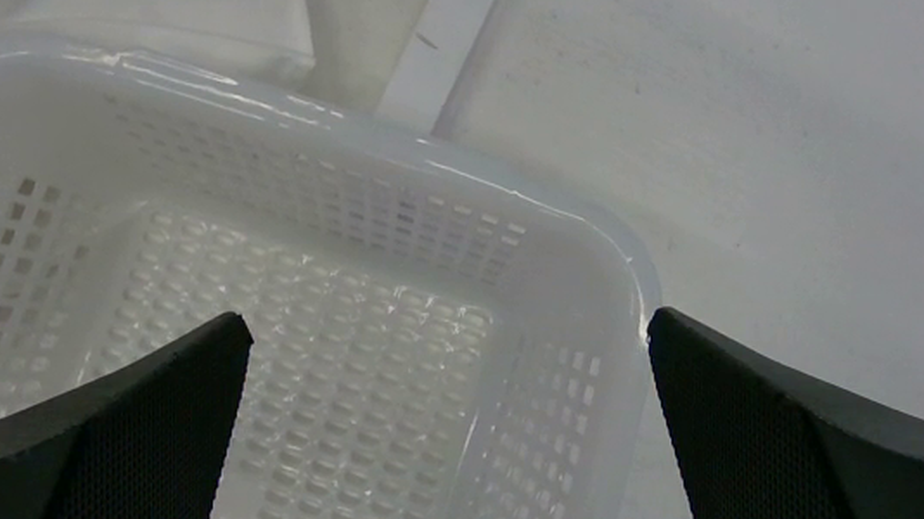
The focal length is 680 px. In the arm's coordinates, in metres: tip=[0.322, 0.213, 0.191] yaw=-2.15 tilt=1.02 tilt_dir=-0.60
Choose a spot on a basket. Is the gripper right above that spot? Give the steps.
Basket: pixel (447, 312)
Spot straight below the gripper: (443, 316)
Offset right in the picture ≈ 0.003 m
Offset up in the picture ≈ 0.002 m
Picture right, in the arm's axes = (cos(yaw), sin(yaw)) = (cos(-2.15), sin(-2.15)) = (-0.547, -0.837)
Picture up, in the arm's axes = (-sin(yaw), cos(yaw)) = (0.837, -0.547)
Move = offset right × picture right + offset up × picture up = 0.003 × (-0.547, -0.837) + 0.002 × (0.837, -0.547) = (0.000, -0.004) m
Target = tip + move = (0.322, 0.213) + (0.000, -0.004) = (0.322, 0.209) m
Distance to move = √(0.000² + (-0.004)²) = 0.004 m
Lined up (within 0.02 m)? 0.004 < 0.02, so yes
